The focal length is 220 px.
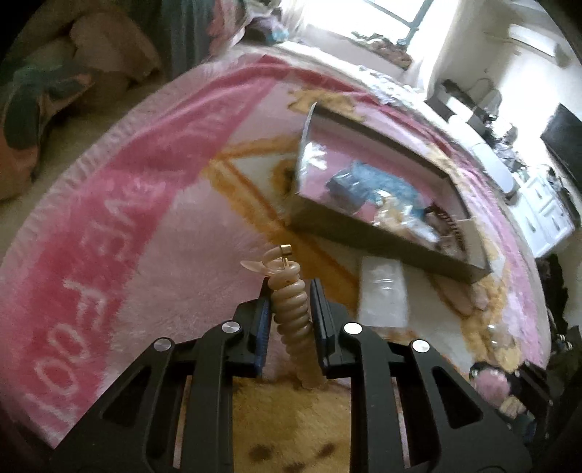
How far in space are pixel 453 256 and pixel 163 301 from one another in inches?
11.60

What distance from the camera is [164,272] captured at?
0.456ft

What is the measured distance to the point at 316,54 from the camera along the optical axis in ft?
3.28

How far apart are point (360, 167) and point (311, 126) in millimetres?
102

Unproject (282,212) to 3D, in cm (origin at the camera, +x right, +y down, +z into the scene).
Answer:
(-0.8, -1.8, 20.8)

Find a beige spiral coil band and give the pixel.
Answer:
(293, 316)

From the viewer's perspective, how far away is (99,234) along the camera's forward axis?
0.13 m

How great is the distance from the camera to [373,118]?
479 mm

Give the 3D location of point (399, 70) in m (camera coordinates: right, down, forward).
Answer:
(1.335, -1.975, 1.960)

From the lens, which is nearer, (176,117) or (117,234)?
(117,234)

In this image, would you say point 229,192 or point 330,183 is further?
point 330,183

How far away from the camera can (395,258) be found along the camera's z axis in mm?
209

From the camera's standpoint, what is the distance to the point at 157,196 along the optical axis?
176 millimetres

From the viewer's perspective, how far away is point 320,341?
0.246ft

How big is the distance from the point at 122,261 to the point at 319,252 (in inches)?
6.41

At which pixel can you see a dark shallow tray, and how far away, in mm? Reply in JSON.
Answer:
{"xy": [363, 233], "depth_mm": 187}

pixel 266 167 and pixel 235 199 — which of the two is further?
pixel 266 167

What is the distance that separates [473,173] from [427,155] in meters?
0.36

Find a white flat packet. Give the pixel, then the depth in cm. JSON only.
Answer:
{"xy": [383, 290], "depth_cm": 16.5}

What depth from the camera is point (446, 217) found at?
249 millimetres
